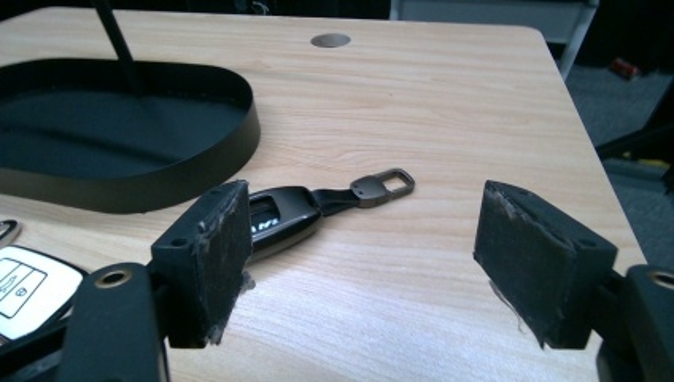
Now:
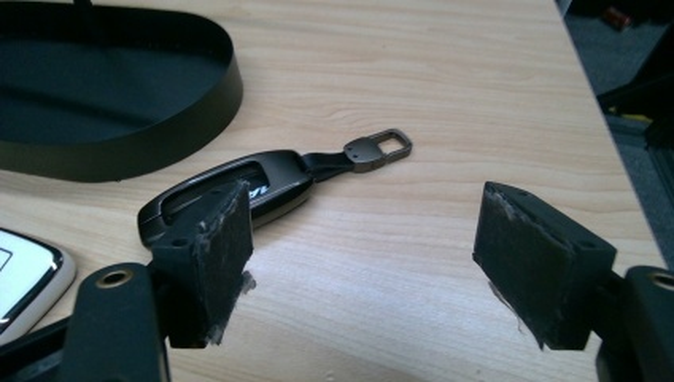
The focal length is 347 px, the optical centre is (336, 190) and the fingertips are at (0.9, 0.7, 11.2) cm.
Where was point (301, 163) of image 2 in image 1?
[310, 198]
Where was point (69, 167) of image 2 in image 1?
[101, 200]
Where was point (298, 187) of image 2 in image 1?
[306, 219]
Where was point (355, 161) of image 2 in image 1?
[360, 197]
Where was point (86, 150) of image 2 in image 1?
[118, 184]
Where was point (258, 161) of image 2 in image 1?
[271, 196]
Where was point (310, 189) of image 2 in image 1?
[317, 222]
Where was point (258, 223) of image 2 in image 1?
[268, 252]
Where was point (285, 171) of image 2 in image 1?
[295, 204]
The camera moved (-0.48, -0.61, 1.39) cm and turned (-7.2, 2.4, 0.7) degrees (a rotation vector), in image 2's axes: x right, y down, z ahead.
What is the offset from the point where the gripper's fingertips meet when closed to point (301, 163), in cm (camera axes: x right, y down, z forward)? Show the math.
Match in image 1: (310, 198)
Lens distortion: small
Without the rotation = (310, 198) rotated by (7.2, -2.4, -0.7) degrees = (295, 155)
Parallax in y = 155 - 163 = -8 px, too small to triangulate
Depth by eye: about 18.3 cm
Right of the camera = (x - centre x) * depth / focal length = (301 - 336) * 18.3 / 347 = -1.8 cm
Down from the camera = (y - centre y) * depth / focal length = (163 - 190) * 18.3 / 347 = -1.4 cm
From the fingertips = (right, down, depth) - fingertips = (-1.8, -1.4, 18.3) - (0.9, 0.7, 11.2) = (-2.7, -2.1, 7.1) cm
Between the fingers? no
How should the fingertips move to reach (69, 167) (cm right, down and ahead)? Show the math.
Match in image 1: (101, 200)
Lens distortion: small
Without the rotation = (101, 200) rotated by (7.2, -2.4, -0.7) degrees = (78, 159)
Parallax in x = 78 - 69 = 9 px, too small to triangulate
Depth by eye: about 19.1 cm
Right of the camera: about -14.9 cm
Down from the camera: about -1.3 cm
From the fingertips = (right, down, depth) - fingertips = (-14.9, -1.3, 19.1) - (0.9, 0.7, 11.2) = (-15.8, -2.0, 7.9) cm
Between the fingers? no
